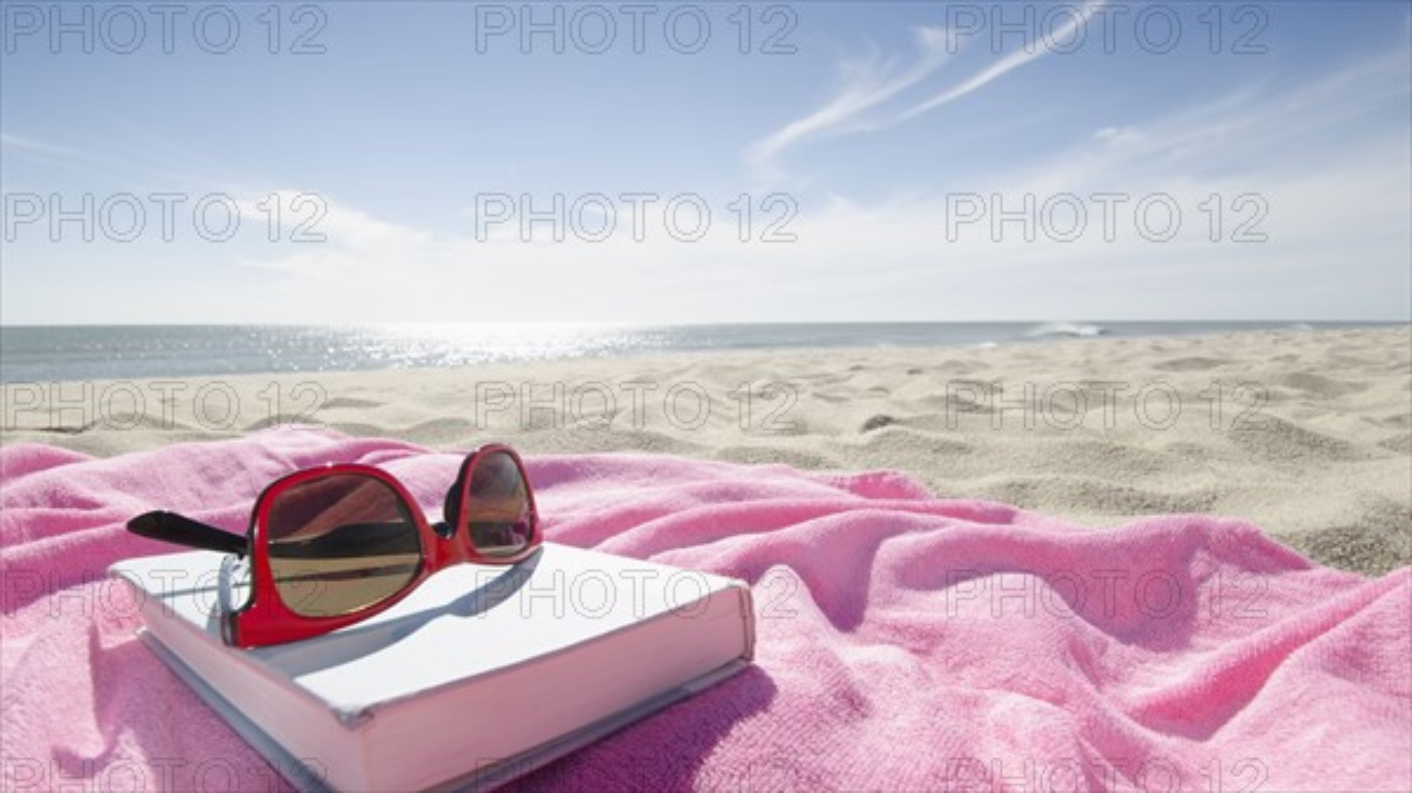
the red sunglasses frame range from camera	29.5 cm
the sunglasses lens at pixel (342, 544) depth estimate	33.0 cm
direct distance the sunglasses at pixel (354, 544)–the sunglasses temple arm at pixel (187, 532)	6.3 cm
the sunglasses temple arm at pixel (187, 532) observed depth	34.0 cm
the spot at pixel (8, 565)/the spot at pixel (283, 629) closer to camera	the spot at pixel (283, 629)
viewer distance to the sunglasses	33.2 cm
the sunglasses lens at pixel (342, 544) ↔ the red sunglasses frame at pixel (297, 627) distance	4.0 cm
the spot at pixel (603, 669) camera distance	28.8 cm
